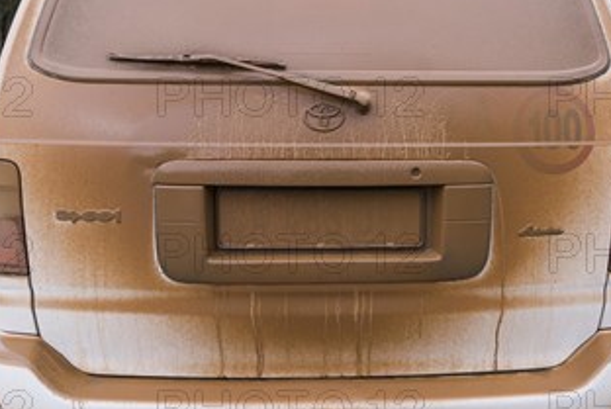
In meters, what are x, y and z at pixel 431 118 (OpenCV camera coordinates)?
(0.29, -0.20, 1.55)

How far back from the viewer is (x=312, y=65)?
5.15ft

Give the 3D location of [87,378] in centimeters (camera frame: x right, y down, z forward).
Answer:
(-51, 41, 171)

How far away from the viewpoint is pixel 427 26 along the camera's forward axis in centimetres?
162

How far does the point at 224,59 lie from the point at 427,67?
1.52 ft

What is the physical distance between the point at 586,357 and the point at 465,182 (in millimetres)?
542

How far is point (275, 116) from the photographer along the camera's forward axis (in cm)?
154

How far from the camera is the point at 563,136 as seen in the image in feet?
5.14

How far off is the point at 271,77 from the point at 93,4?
1.67ft

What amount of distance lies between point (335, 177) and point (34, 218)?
688 millimetres

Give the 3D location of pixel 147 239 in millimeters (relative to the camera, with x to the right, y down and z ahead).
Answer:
(-351, 76, 1593)

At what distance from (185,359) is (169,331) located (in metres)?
0.08

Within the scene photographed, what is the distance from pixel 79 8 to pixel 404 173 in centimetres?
88

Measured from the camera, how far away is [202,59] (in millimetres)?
1552

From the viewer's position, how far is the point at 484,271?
5.27 feet

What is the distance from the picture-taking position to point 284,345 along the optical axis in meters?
1.66

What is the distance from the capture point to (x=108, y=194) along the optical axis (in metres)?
1.58

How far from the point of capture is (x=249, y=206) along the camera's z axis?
1581 millimetres
